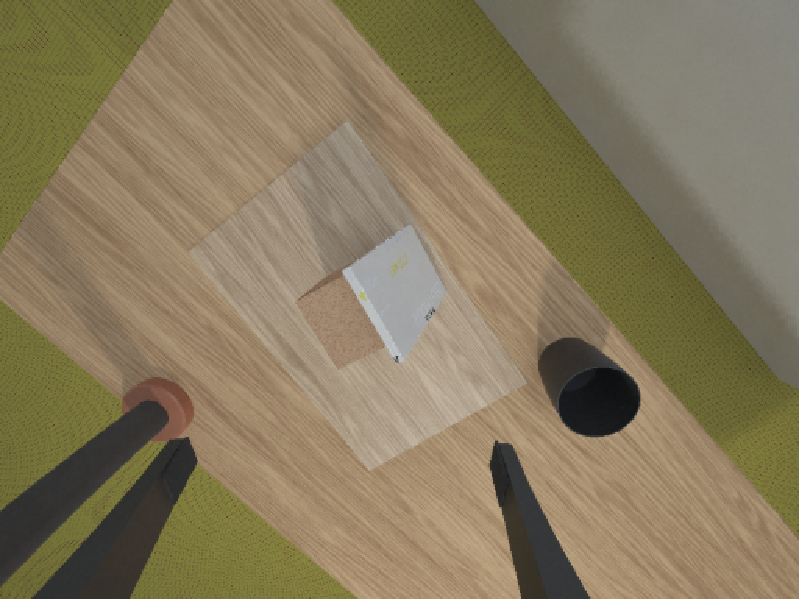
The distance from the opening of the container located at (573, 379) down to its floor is 8.6 cm.
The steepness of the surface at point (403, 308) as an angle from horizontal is 72°.
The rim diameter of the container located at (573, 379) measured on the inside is 7.9 cm.
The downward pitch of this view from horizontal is 74°.
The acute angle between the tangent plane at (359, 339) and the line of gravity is 90°.
